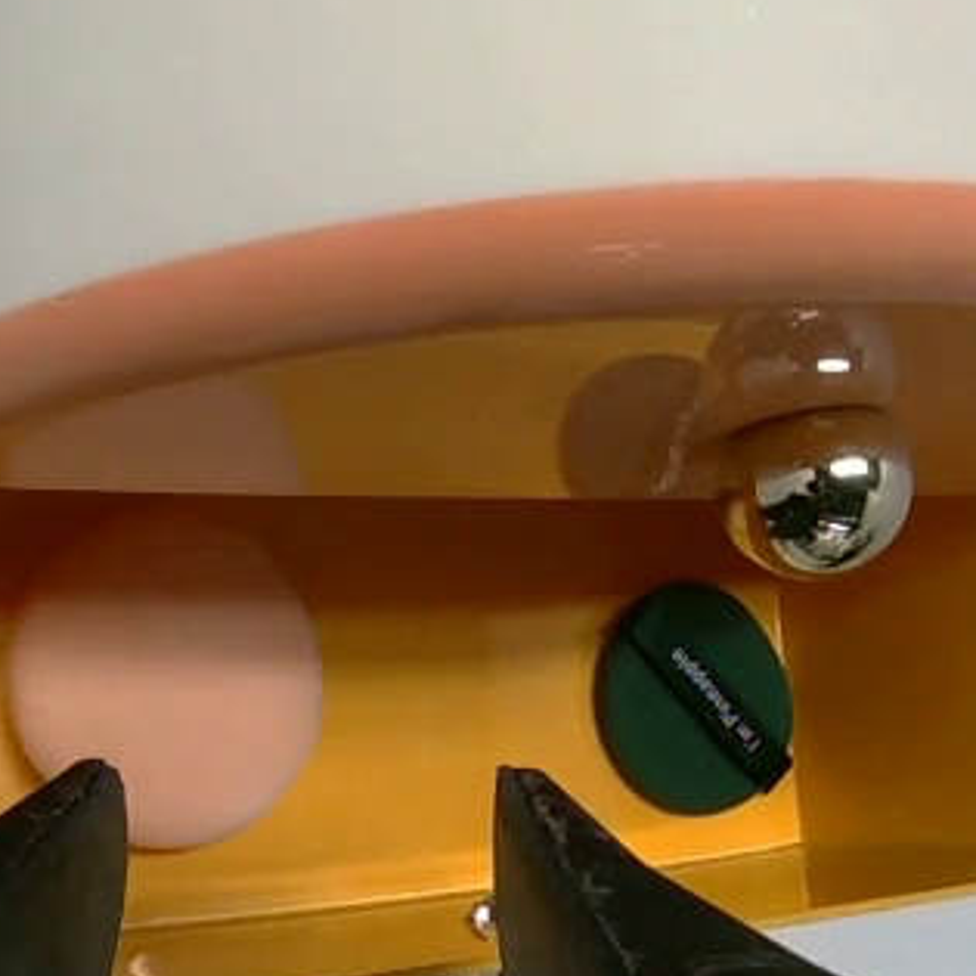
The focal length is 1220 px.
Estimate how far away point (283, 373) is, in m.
0.115
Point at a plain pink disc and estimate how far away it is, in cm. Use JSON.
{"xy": [162, 652], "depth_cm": 21.3}
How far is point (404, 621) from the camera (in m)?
0.247
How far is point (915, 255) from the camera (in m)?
0.103
